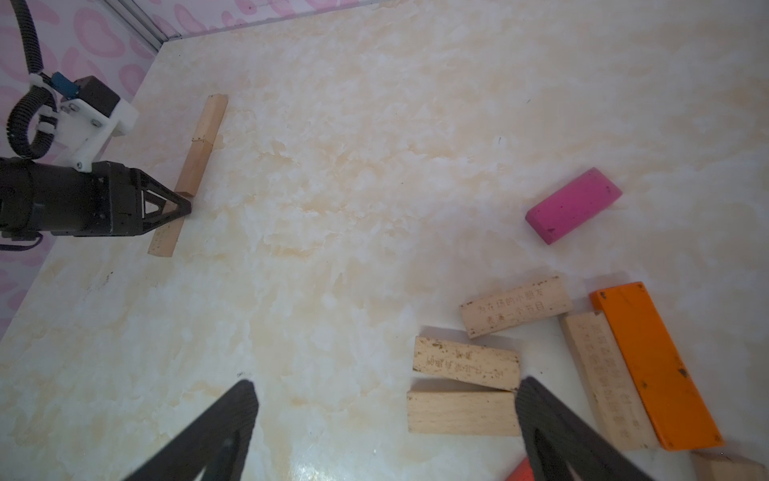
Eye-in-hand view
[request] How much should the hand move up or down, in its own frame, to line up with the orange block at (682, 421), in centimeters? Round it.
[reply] 7 down
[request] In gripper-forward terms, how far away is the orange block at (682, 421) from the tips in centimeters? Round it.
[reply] 4
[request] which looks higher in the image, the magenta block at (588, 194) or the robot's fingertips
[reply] the magenta block at (588, 194)
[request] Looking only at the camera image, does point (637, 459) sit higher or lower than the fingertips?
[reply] lower
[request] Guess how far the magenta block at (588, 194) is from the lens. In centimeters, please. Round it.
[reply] 21
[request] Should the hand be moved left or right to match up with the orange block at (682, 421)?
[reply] right
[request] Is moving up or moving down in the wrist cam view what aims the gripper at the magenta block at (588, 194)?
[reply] up
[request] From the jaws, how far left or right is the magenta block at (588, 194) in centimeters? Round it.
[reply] 16 to the right
